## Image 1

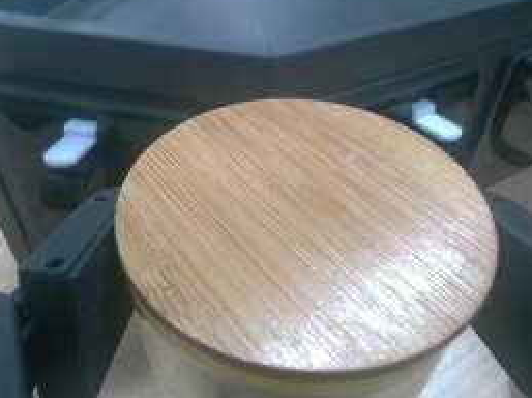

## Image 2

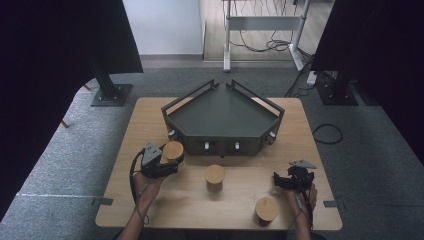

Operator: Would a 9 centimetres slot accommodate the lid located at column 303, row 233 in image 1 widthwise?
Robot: Yes
